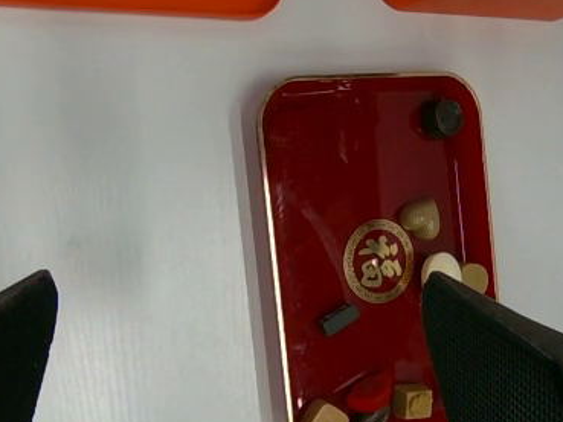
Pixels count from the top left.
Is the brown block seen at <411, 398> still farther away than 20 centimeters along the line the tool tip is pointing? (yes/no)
No
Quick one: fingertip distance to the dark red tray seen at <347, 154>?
25.2 centimeters
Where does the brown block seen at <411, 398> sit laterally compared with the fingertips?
10.8 centimeters right
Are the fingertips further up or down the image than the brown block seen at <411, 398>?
Up
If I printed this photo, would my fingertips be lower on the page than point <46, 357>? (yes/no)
No
